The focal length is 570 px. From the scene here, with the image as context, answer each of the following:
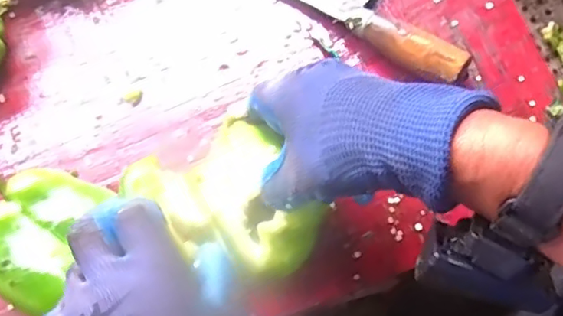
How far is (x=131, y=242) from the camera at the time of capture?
0.938ft

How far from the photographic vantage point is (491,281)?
0.293m

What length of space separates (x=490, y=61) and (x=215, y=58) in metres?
0.223

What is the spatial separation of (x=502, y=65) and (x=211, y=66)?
0.235 m

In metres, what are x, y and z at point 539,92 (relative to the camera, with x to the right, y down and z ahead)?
(0.206, -0.050, 0.458)

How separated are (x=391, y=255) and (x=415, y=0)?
21.8 cm

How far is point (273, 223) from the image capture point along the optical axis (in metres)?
0.383

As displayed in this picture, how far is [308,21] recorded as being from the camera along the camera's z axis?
48.5 cm

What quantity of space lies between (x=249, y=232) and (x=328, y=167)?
0.353ft

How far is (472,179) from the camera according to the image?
274 millimetres

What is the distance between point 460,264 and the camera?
0.292 metres

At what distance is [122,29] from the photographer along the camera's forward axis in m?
0.495

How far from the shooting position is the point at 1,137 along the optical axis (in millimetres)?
466

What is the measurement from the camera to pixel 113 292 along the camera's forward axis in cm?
26.9

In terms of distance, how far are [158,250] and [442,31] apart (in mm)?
310

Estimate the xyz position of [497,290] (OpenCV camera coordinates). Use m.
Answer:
(0.115, 0.071, 0.296)

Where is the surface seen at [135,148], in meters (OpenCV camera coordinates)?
(-0.115, -0.005, 0.463)
